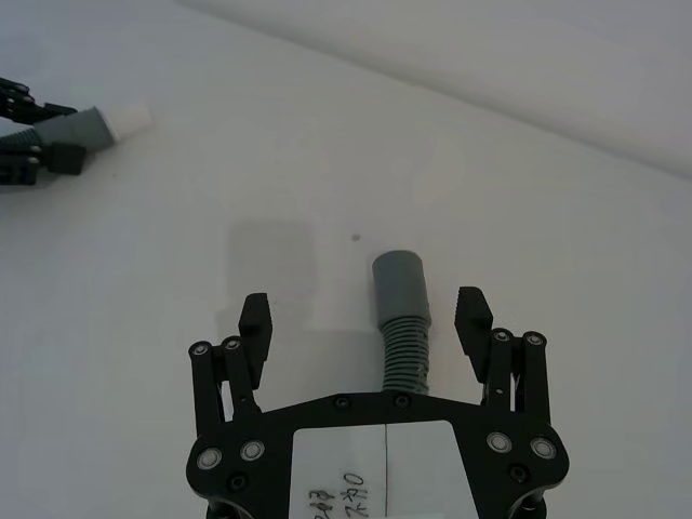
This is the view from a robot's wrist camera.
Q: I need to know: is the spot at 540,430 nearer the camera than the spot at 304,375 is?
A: Yes.
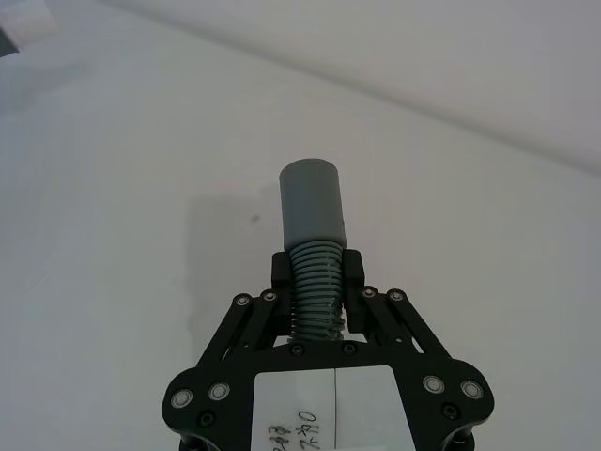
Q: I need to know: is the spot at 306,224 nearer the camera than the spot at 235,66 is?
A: Yes.
